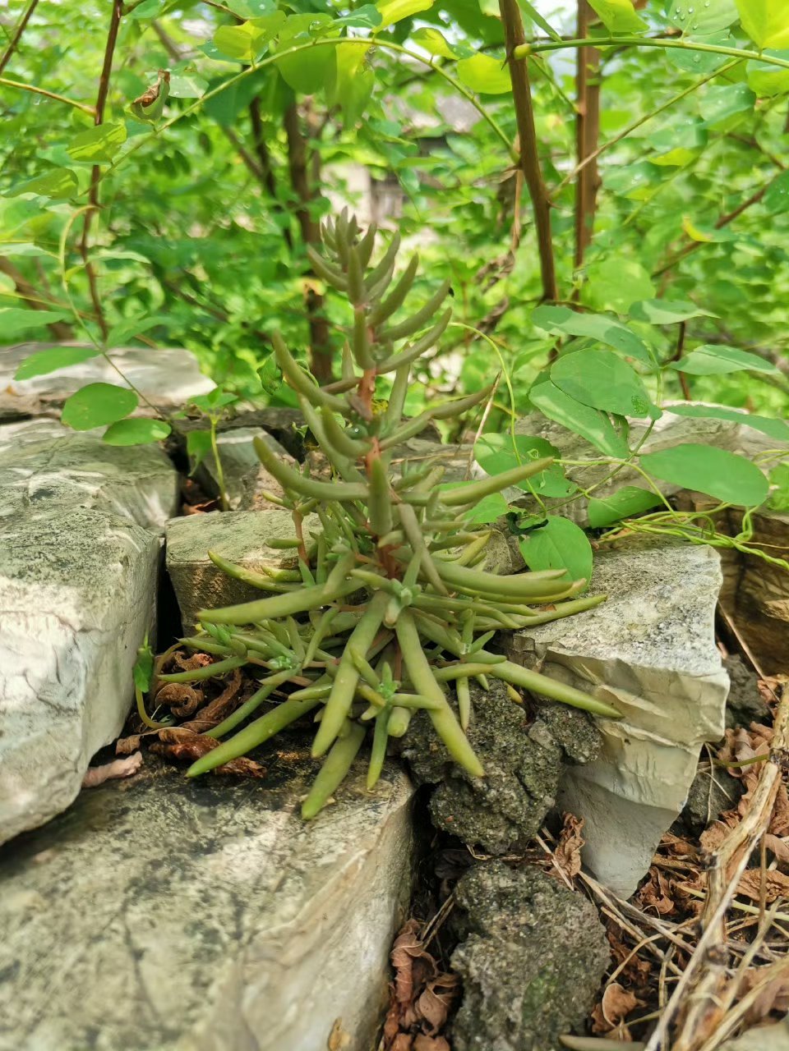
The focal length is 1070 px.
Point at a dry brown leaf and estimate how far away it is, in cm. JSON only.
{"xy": [569, 845], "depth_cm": 39.9}
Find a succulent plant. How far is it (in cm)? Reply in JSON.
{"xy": [376, 554], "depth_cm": 38.1}
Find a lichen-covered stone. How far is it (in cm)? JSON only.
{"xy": [644, 687], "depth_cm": 38.8}
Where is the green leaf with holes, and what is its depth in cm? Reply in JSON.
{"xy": [709, 473], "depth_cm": 40.6}
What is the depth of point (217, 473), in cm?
56.9
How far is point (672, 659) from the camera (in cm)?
38.3
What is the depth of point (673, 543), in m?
0.471
